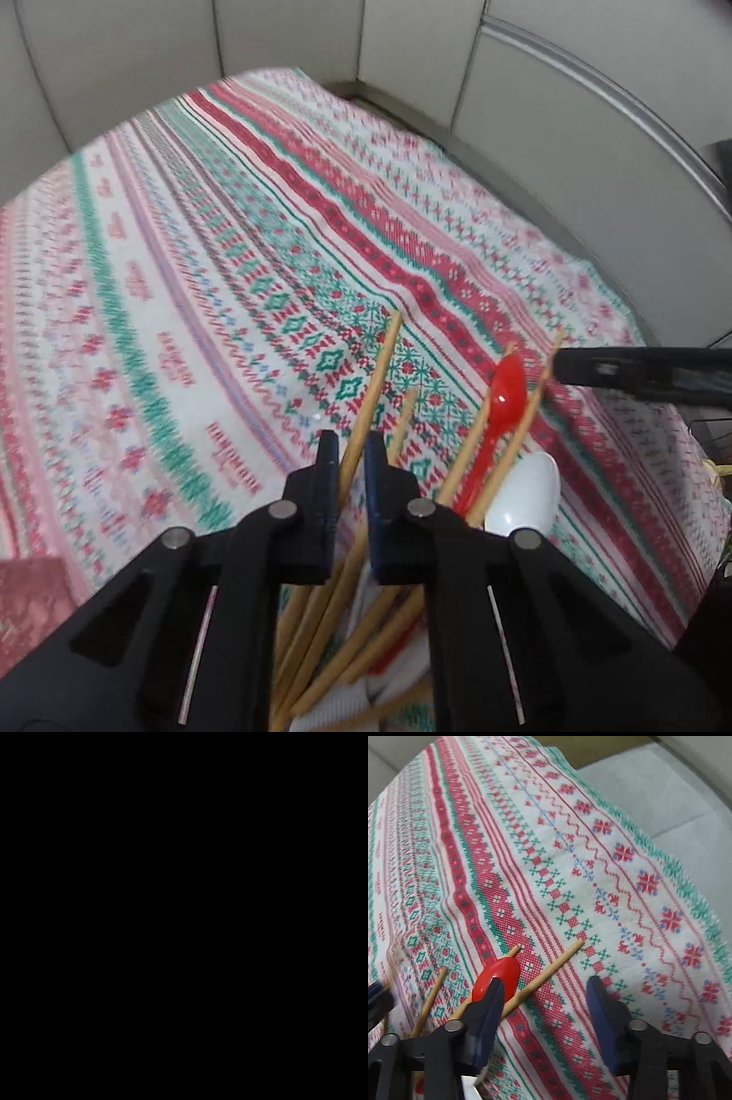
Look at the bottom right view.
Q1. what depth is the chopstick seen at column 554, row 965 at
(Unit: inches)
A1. 6.0 inches.

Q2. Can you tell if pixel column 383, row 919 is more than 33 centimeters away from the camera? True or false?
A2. False.

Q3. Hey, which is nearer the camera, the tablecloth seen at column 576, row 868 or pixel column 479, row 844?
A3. The tablecloth seen at column 576, row 868.

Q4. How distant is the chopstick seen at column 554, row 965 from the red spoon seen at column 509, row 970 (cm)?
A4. 3.2 centimeters.

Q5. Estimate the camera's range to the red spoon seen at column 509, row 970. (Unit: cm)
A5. 15.2 centimeters.

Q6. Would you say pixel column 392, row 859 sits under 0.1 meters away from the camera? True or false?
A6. False.

